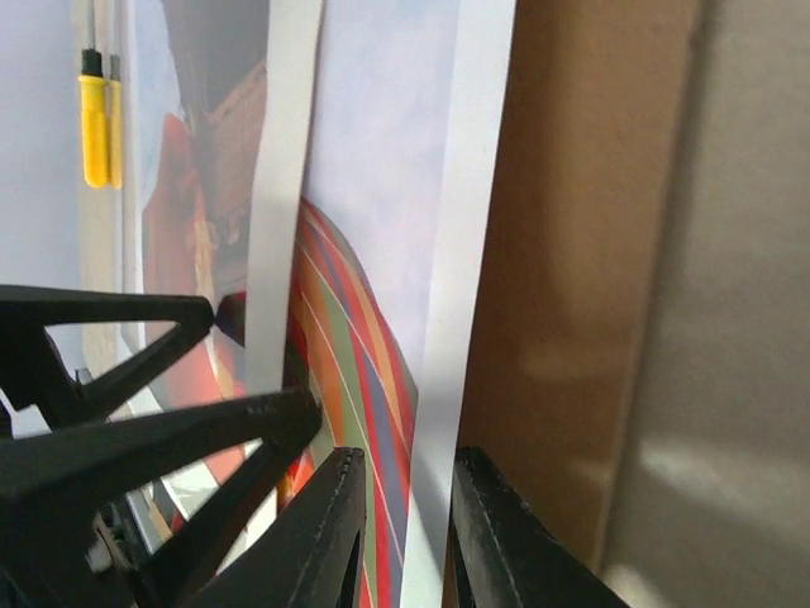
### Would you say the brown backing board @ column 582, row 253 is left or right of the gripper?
right

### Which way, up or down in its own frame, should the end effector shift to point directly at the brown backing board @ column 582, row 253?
up

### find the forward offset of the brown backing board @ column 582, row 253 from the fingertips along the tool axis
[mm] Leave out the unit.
8

